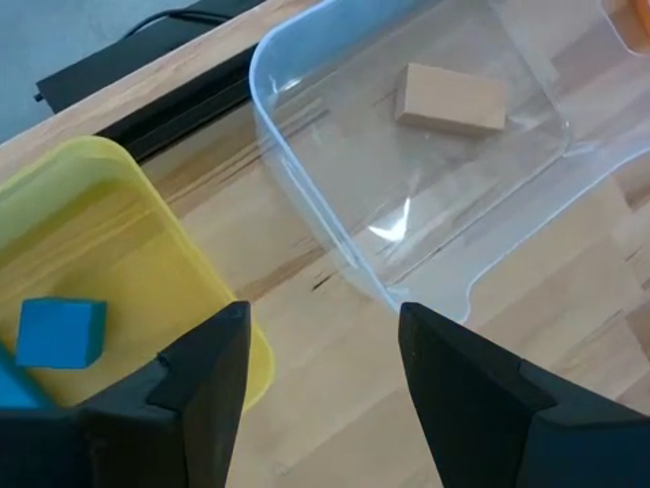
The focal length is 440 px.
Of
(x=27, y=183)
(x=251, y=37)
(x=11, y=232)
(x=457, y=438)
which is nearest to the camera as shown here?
(x=457, y=438)

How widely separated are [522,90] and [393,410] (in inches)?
8.25

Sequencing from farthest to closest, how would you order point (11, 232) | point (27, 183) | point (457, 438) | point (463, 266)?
1. point (463, 266)
2. point (11, 232)
3. point (27, 183)
4. point (457, 438)

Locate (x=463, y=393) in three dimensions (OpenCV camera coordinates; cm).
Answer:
(2.4, 2.7, 7.9)

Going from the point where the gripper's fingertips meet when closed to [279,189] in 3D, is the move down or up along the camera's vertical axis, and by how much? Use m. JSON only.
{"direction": "up", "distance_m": 0.051}

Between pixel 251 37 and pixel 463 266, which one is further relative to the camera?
pixel 463 266

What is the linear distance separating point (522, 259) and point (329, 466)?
16.7 centimetres

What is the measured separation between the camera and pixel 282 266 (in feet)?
0.798

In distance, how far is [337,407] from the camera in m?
0.246

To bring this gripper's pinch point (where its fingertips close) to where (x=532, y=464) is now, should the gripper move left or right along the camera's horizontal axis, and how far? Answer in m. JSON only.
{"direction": "right", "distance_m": 0.027}

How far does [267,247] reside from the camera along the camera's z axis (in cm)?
24.2

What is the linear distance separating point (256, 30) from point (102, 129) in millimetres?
101

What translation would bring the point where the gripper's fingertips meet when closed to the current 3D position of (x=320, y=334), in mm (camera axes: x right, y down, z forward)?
(-5, 30, 136)

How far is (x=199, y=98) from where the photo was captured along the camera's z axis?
0.720ft

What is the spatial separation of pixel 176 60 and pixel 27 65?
3.331ft

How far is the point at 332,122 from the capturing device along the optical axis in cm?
25.3

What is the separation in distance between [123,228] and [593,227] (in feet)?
0.928

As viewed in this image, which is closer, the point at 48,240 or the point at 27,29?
the point at 48,240

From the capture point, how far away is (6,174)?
0.212 m

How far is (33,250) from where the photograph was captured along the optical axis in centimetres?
21.3

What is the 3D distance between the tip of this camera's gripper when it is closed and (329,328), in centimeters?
14.1

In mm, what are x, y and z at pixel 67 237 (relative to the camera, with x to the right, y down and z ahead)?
(-134, -3, 217)

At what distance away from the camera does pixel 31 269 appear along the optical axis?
21.3 cm

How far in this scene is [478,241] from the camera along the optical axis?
0.886ft

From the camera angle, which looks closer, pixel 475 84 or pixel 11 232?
pixel 11 232

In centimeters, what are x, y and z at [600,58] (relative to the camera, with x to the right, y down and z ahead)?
(17.6, -11.9, 29.4)

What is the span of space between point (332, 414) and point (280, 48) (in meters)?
0.191
